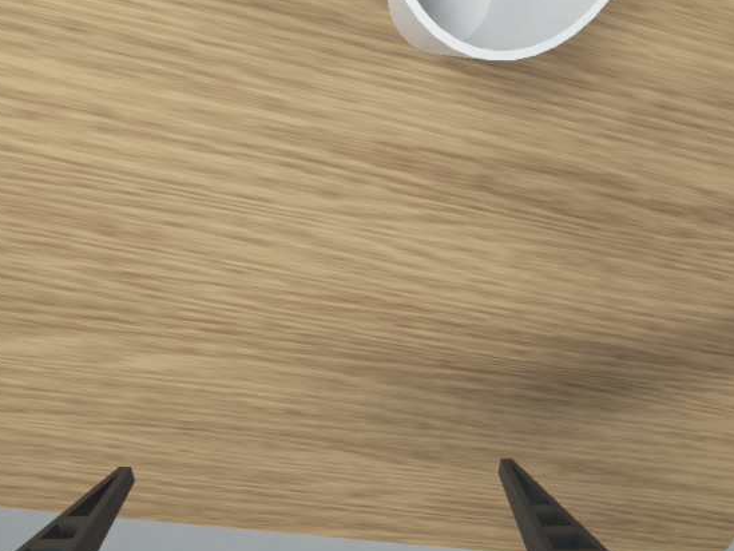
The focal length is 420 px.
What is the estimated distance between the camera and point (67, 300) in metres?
0.291

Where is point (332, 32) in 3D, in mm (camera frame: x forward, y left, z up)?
(243, 20, 136)

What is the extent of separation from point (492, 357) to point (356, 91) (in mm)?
215

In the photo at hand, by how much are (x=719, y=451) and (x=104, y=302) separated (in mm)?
529

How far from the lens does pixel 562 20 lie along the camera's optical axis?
0.527 feet

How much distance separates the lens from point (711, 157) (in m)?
0.282

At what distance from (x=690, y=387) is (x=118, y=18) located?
0.481 m

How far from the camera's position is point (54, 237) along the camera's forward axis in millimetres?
275

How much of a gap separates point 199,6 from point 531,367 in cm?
32.6

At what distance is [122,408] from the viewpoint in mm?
326

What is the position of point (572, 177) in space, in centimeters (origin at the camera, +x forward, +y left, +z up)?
(28.1, -13.5, 6.4)

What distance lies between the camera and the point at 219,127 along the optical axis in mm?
257

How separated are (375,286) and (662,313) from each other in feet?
0.727

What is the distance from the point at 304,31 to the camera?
0.242 metres

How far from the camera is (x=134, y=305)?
295mm

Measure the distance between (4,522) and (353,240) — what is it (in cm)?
181.5

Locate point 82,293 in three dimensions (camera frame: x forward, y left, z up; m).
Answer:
(0.290, 0.196, -0.013)

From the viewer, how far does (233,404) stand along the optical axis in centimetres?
33.0
